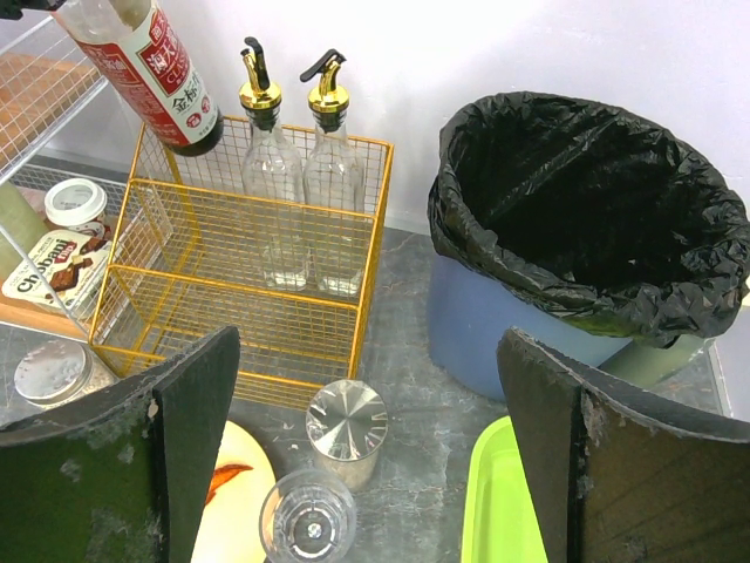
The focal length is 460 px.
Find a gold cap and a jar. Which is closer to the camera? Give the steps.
Gold cap: at (259, 94), depth ≈ 37.8 cm
Jar: at (76, 202), depth ≈ 58.8 cm
Comparison: 37.8 < 58.8
Closer: gold cap
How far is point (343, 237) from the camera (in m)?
0.50
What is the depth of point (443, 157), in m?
0.38
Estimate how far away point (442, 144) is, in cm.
39.5
